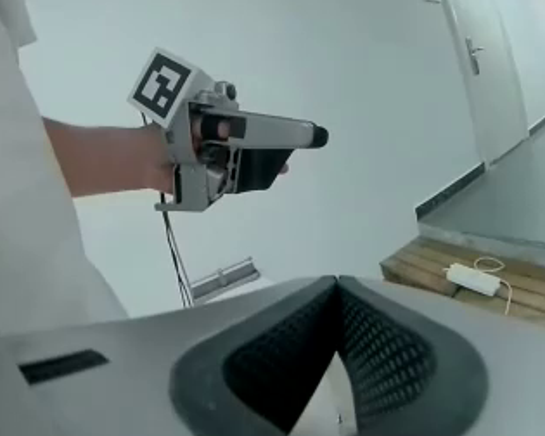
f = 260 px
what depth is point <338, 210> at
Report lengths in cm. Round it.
roughly 131 cm
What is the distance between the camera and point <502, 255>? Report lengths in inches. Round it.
roughly 38 in
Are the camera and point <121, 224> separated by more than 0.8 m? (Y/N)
Y
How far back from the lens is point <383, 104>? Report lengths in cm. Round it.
roughly 127 cm
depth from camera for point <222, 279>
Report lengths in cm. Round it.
roughly 116 cm
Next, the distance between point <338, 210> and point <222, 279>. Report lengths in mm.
roughly 638 mm
